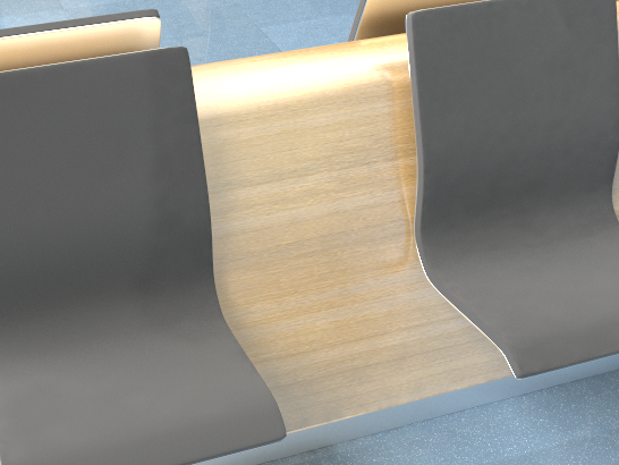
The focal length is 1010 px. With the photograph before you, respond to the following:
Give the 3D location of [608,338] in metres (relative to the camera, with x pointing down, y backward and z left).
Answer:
(0.21, -2.02, -0.58)

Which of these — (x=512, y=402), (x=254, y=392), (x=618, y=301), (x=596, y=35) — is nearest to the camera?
(x=254, y=392)

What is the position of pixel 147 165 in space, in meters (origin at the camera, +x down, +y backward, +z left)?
(-0.13, -1.91, 0.31)

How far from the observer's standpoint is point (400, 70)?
7.09ft

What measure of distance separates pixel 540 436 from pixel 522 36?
90cm

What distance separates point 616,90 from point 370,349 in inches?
31.0

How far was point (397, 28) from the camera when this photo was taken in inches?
92.7

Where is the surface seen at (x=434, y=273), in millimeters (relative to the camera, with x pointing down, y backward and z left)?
(89, -2197, -267)

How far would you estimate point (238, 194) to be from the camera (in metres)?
2.07

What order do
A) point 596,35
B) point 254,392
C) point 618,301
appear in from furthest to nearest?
point 596,35, point 618,301, point 254,392

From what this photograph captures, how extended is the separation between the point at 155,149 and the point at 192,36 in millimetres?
2345

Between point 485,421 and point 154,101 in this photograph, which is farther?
point 485,421

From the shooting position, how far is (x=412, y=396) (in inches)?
92.3

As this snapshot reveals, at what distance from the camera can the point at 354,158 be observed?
215 centimetres

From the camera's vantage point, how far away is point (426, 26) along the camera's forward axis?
2.08 m

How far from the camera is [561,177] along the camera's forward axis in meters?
2.30

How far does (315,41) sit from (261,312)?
2219 millimetres

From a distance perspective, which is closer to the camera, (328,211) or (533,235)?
(328,211)

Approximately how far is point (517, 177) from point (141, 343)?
2.95 ft

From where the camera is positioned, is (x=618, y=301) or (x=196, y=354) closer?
(x=196, y=354)

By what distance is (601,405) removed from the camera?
2442 mm

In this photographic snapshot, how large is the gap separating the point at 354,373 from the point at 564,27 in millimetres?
874

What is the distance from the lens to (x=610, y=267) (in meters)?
2.23
